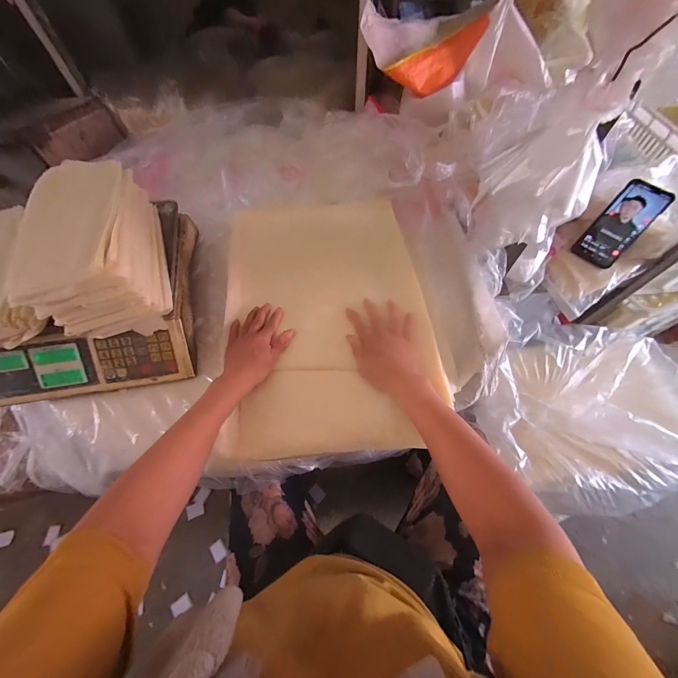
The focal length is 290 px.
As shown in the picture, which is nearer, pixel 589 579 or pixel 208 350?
pixel 589 579

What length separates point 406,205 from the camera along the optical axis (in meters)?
0.607

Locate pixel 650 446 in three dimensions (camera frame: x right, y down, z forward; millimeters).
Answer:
(623, 214, 584)

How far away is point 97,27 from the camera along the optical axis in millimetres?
751

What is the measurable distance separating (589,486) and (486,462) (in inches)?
20.17

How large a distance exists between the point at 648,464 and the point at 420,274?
0.673 metres

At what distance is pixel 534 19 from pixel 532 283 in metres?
0.787

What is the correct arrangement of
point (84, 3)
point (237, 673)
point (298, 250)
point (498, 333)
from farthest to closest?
1. point (84, 3)
2. point (298, 250)
3. point (498, 333)
4. point (237, 673)

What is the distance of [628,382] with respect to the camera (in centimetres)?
73.1

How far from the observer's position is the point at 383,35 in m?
0.642

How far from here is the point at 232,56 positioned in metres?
0.940

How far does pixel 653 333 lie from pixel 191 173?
5.439ft

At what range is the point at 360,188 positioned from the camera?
1.981 feet

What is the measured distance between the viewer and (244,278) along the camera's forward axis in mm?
532

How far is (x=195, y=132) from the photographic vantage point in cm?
74.9

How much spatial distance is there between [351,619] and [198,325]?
47.5 centimetres

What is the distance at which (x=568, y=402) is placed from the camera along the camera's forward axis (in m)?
0.691

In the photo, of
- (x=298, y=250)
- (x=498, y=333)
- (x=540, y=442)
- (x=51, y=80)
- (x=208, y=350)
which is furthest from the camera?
(x=51, y=80)

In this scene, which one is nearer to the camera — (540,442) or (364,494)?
(540,442)

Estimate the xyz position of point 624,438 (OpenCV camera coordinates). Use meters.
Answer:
(0.581, 0.203, 0.595)

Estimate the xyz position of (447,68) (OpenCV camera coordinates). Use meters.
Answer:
(0.254, -0.630, 0.682)

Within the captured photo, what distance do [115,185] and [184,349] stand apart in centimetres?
26.2
